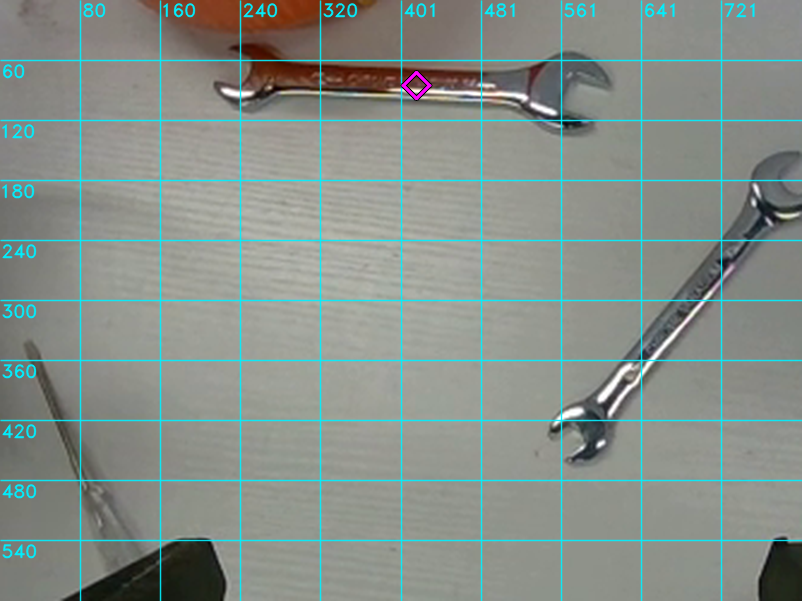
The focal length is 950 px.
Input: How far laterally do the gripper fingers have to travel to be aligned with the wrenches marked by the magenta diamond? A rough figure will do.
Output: Left 0.03 metres
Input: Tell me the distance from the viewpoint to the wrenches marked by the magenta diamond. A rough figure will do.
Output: About 0.35 metres
